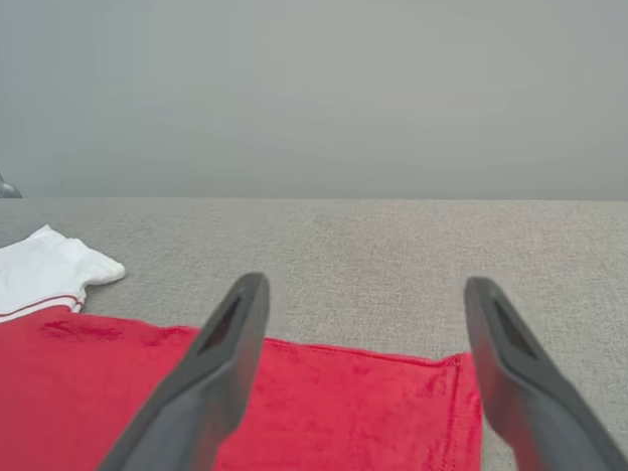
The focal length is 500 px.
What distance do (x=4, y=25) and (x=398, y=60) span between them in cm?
58.1

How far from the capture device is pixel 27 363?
331 millimetres

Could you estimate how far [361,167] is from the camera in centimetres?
68.8

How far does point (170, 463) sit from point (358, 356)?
0.786 ft

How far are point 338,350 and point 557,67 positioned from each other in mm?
432

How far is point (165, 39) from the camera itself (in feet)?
2.208

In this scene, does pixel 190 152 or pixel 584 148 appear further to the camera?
pixel 190 152

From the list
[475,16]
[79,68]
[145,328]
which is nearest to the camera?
[145,328]

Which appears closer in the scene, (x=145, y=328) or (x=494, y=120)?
(x=145, y=328)

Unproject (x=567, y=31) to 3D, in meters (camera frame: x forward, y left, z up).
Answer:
(0.511, -0.270, 0.218)

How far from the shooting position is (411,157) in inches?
25.79

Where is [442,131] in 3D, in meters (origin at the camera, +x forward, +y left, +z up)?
(0.621, -0.163, 0.132)

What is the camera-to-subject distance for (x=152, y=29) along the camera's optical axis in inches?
26.42

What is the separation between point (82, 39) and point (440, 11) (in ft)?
1.631

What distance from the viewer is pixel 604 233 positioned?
15.50 inches

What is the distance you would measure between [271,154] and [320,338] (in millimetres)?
451

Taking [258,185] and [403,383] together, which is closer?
[403,383]

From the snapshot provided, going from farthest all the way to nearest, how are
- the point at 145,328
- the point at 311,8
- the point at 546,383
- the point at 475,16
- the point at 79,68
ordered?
the point at 79,68 > the point at 311,8 > the point at 475,16 > the point at 145,328 > the point at 546,383

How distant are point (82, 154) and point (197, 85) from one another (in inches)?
11.07

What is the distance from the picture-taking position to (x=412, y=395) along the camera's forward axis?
27.2 centimetres

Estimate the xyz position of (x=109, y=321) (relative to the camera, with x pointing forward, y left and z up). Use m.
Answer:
(0.348, 0.140, -0.060)

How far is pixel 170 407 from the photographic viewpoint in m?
0.074

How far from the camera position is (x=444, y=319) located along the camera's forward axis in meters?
0.322
